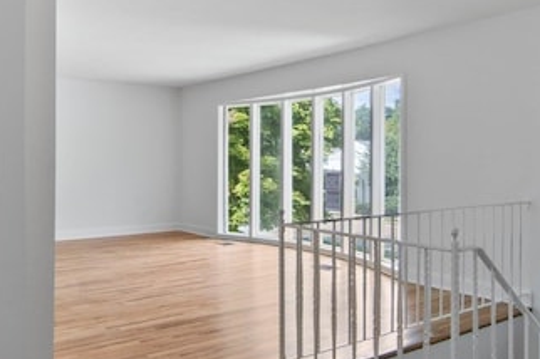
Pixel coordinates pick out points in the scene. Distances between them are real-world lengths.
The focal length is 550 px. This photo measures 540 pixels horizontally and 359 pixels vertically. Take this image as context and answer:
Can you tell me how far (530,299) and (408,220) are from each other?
4.28 feet

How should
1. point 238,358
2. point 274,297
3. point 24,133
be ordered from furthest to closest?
1. point 274,297
2. point 238,358
3. point 24,133

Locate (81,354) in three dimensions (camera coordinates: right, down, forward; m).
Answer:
(-1.20, 1.11, 3.48)

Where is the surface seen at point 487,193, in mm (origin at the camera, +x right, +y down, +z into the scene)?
(1932, 122, 4978)

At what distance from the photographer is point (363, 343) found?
3.85 meters

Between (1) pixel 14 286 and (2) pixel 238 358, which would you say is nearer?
(1) pixel 14 286

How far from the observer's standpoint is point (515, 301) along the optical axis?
8.03 ft

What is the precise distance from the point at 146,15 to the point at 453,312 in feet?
11.6

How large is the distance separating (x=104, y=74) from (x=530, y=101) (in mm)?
5579

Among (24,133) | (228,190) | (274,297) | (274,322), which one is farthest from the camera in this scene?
(228,190)

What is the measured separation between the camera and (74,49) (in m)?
6.04

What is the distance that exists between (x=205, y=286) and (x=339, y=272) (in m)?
1.54

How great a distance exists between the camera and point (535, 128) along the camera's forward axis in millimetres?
4625

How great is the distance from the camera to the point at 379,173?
6070mm

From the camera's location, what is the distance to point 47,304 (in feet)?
7.70

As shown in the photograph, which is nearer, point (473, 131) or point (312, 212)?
point (473, 131)

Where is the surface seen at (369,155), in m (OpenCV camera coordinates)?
(1.12, -0.28, 6.24)

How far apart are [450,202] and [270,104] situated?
326 cm

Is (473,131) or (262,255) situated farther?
(262,255)

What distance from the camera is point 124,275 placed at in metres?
5.83

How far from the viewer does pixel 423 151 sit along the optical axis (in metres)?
5.47

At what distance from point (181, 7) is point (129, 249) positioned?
4079 millimetres

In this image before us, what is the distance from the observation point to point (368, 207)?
6.26 m
